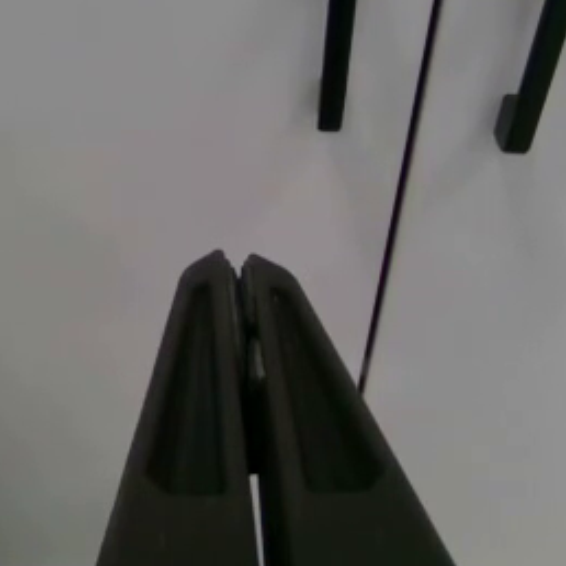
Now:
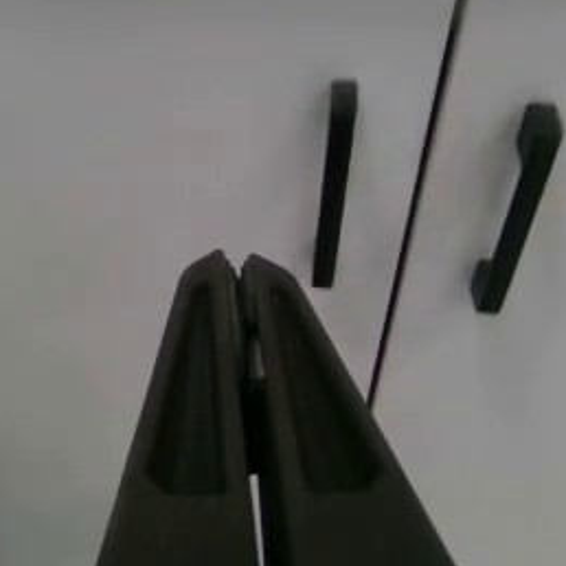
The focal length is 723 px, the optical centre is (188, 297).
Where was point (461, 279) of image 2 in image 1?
[485, 117]
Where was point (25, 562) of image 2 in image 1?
[10, 501]
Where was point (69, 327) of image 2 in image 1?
[51, 206]
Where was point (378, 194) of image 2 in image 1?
[392, 11]
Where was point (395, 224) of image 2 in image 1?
[411, 51]
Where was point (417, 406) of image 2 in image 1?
[433, 285]
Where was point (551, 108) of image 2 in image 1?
out of view
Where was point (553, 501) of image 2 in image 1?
out of view
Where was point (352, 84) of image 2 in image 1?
out of view
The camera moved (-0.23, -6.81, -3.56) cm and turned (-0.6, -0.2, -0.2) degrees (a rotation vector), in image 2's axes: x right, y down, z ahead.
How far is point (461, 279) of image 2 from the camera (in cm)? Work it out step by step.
Same point in image 1: (485, 117)
Lens distortion: small
Corrected for the turn = (485, 117) rotated by (0.6, 0.2, 0.2) degrees = (489, 110)
Shift in y = 110 − 279 = -169 px
Pixels from centre = 110 − 297 = -187 px
Depth = (focal length × move down − pixels from centre × move ahead) ÷ shift = (723 × (-6.81) − (-187) × (-3.56)) ÷ (-169) = (-4923.63 − 665.72) ÷ (-169) = -5589.35 ÷ (-169) = 33.1 cm
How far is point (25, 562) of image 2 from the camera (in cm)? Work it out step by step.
Same point in image 1: (10, 501)
Lens distortion: small
Corrected for the turn = (10, 501) rotated by (0.6, 0.2, 0.2) degrees = (12, 492)
Shift in y = 492 − 562 = -70 px
Pixels from centre = 492 − 297 = 195 px
Depth = (focal length × move down − pixels from centre × move ahead) ÷ shift = (723 × (-6.81) − 195 × (-3.56)) ÷ (-70) = (-4923.63 − (-694.2)) ÷ (-70) = -4229.43 ÷ (-70) = 60.4 cm
